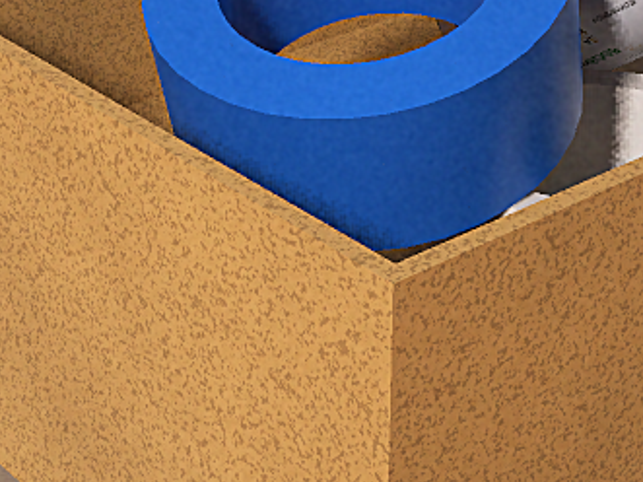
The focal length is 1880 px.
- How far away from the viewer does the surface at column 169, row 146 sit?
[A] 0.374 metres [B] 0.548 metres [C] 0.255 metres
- [A]
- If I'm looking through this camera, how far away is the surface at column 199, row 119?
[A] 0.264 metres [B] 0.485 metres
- [B]
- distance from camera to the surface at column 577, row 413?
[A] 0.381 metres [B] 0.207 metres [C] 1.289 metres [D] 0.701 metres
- [A]
